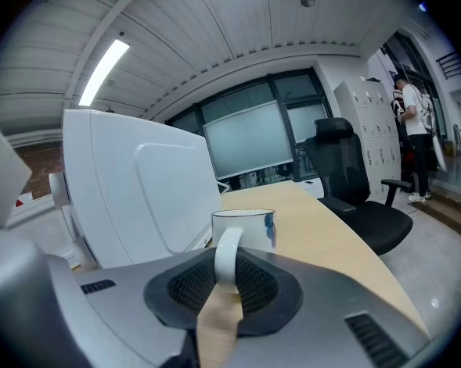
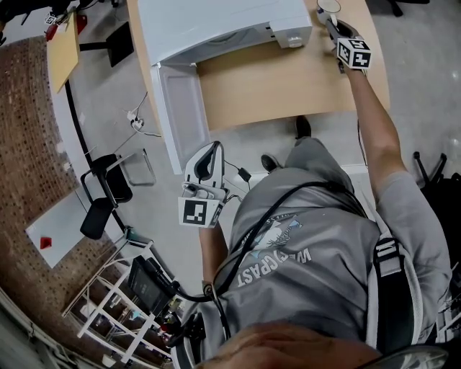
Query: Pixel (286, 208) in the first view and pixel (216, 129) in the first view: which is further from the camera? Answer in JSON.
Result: {"answer": "pixel (216, 129) in the first view"}
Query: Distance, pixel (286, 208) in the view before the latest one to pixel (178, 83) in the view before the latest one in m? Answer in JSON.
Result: {"answer_m": 2.90}
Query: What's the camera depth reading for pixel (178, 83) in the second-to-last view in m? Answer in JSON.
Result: {"answer_m": 1.90}
